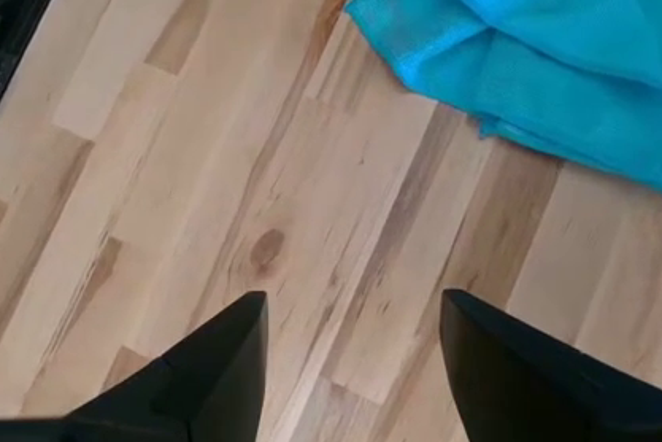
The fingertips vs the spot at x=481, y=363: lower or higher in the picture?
higher
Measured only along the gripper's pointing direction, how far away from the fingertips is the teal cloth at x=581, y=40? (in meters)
around 0.233 meters
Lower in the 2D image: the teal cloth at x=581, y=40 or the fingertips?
the fingertips
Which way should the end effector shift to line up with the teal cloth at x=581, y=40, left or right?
right
